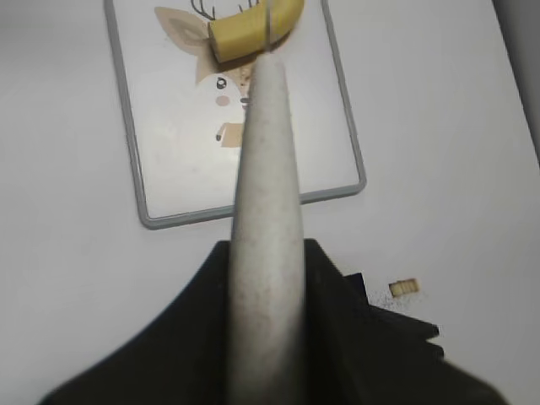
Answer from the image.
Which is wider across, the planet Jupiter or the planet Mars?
Jupiter is much wider across than Mars.
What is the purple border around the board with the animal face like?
The border is grey, not purple.
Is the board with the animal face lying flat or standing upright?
It is lying flat.
which of pixel (499, 92) and the banana at (252, 29) does the camera see from farther away
Pixel (499, 92).
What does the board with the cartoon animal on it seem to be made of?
It seems to be made of plastic.
Which object lies further away from the lens, pixel (439, 219) or pixel (270, 349)?
Pixel (439, 219).
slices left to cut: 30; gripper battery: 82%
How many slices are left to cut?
There are 30 slices left to cut.
